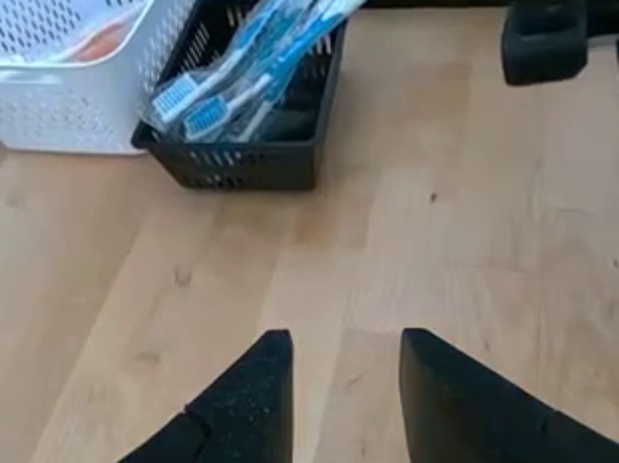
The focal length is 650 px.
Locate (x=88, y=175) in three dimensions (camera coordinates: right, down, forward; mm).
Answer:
(-152, -38, 435)

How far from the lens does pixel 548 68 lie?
26.5cm

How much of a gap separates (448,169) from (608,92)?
115mm

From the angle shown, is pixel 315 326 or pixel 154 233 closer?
pixel 315 326

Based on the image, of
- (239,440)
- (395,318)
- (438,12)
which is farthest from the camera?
(438,12)

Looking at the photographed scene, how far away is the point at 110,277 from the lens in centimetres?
37.7

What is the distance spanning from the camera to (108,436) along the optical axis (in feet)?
1.028

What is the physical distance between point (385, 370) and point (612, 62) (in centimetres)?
25.9

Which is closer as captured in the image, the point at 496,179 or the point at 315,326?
the point at 315,326

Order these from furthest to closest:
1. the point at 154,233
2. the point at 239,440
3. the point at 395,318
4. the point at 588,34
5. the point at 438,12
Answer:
the point at 438,12
the point at 154,233
the point at 395,318
the point at 588,34
the point at 239,440

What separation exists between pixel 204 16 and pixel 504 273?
0.884 ft

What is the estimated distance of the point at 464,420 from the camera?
7.7 centimetres

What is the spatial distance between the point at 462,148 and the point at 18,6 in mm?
345

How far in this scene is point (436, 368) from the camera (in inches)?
3.50

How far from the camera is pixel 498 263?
341 mm

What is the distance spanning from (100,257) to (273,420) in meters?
0.335

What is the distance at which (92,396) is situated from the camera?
1.078ft

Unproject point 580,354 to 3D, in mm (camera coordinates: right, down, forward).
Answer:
(125, 57, 302)

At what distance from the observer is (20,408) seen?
0.331 metres

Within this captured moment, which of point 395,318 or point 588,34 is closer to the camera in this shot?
point 588,34

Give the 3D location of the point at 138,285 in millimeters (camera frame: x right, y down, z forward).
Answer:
(-99, 31, 369)

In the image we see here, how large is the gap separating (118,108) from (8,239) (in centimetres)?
11.2

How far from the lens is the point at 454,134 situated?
0.404m
